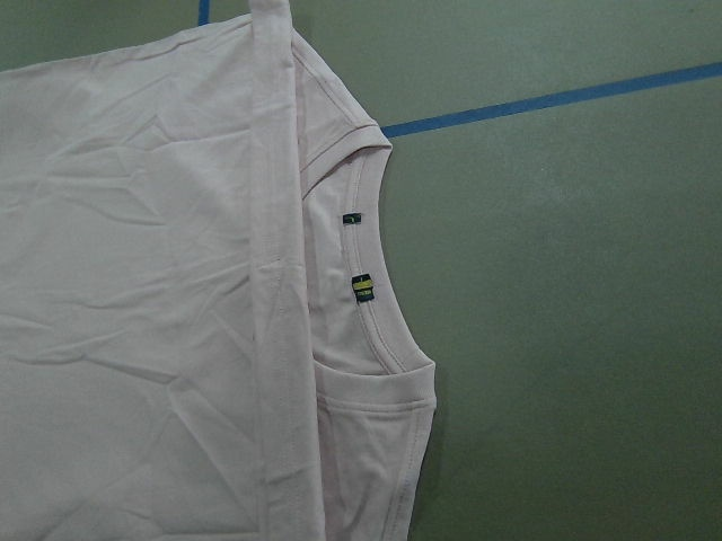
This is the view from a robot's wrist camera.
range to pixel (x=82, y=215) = 15.7 inches
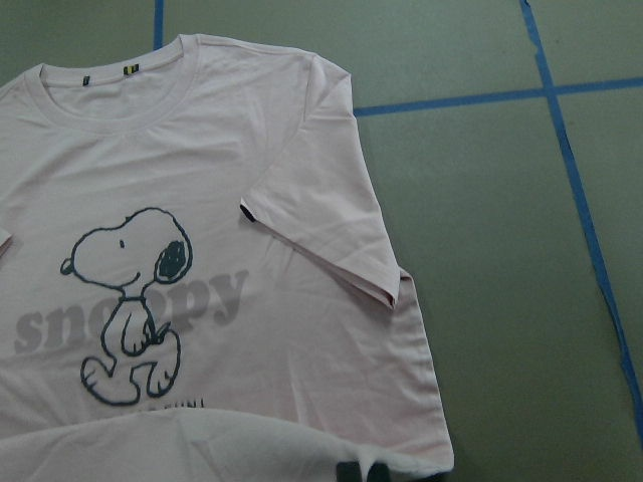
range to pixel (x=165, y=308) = 16.0 inches
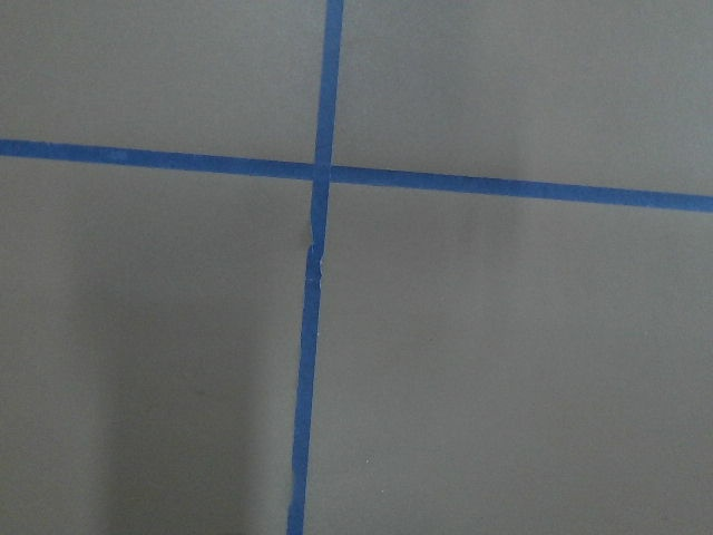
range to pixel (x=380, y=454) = 12.6 inches
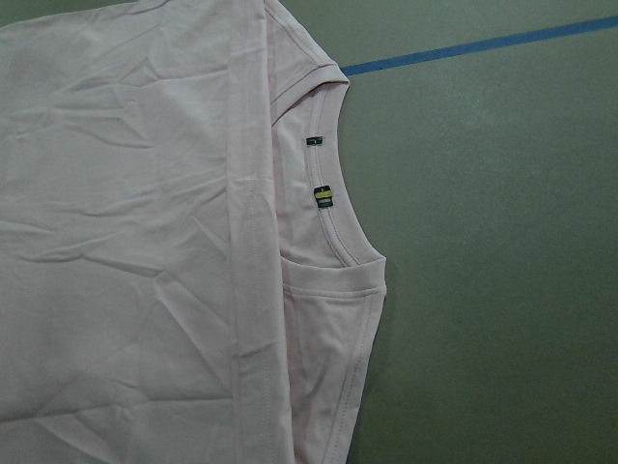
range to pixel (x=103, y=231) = 14.0 inches
